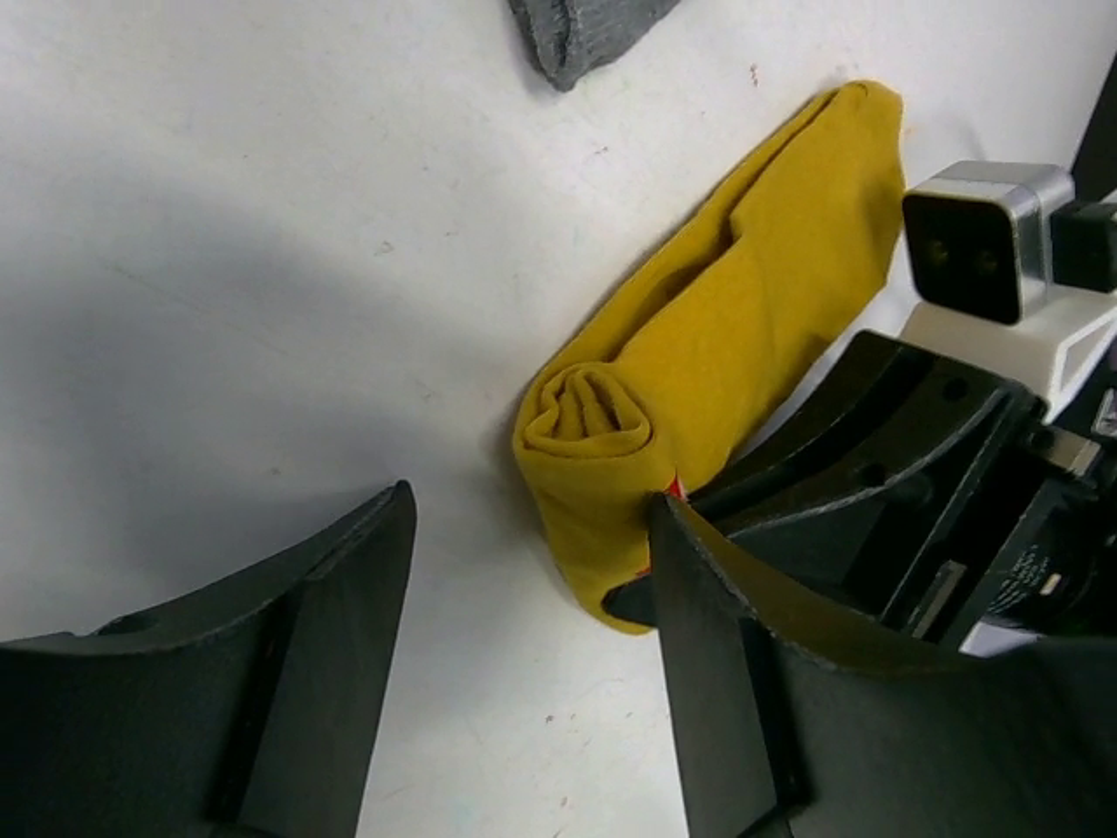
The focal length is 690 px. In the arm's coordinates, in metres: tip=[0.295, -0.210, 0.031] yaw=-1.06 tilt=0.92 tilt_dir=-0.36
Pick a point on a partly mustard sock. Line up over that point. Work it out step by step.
Partly mustard sock: pixel (704, 341)
Spot straight below the gripper: (467, 474)
Error right in the image ~ 0.070 m
Error up in the image ~ 0.025 m
Image right, in the arm's axes = (cos(yaw), sin(yaw)) = (cos(-1.06), sin(-1.06)) = (0.489, -0.872)
Image up, in the arm's axes = (-sin(yaw), cos(yaw)) = (0.872, 0.489)
Move = error right * image right + error up * image up = 0.070 * (0.489, -0.872) + 0.025 * (0.872, 0.489) = (0.056, -0.049) m
New position = tip + move = (0.295, -0.210) + (0.056, -0.049) = (0.351, -0.259) m
Length of the move = sqrt(0.056**2 + (-0.049)**2) = 0.074 m
Lined up already (within 0.02 m)? 0.074 >= 0.02, so no
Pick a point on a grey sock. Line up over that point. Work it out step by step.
Grey sock: pixel (576, 35)
Spot straight below the gripper: (467, 474)
Error right in the image ~ 0.014 m
Error up in the image ~ 0.093 m
Image right, in the arm's axes = (cos(yaw), sin(yaw)) = (cos(-1.06), sin(-1.06)) = (0.489, -0.872)
Image up, in the arm's axes = (-sin(yaw), cos(yaw)) = (0.872, 0.489)
Move = error right * image right + error up * image up = 0.014 * (0.489, -0.872) + 0.093 * (0.872, 0.489) = (0.088, 0.033) m
New position = tip + move = (0.295, -0.210) + (0.088, 0.033) = (0.383, -0.177) m
Length of the move = sqrt(0.088**2 + 0.033**2) = 0.094 m
Lined up already (within 0.02 m)? 0.094 >= 0.02, so no
